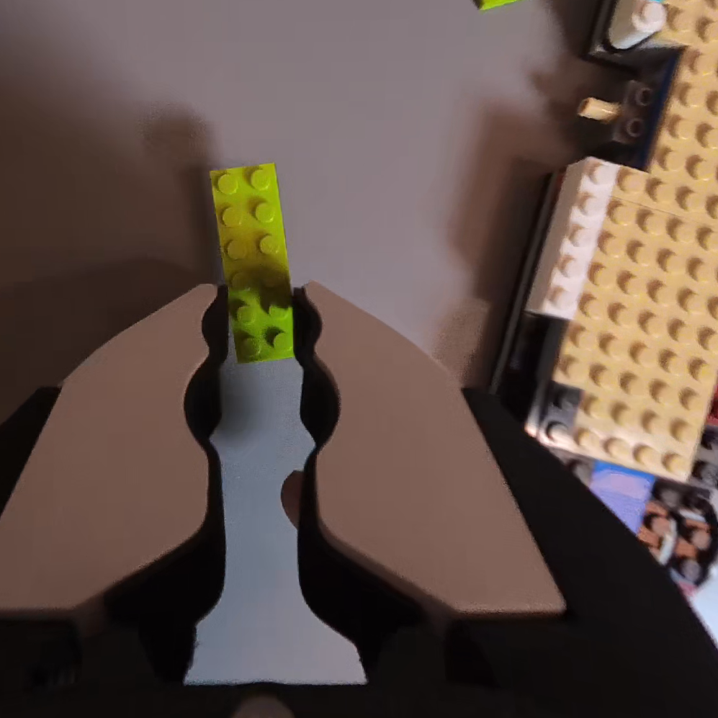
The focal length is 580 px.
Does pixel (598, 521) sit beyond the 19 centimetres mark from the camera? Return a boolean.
false

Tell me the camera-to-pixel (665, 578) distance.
The camera is 7.5 centimetres from pixel (665, 578).

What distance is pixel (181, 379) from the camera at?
It's 9.3 centimetres away.

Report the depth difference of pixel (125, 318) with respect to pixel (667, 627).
By about 8.2 centimetres.

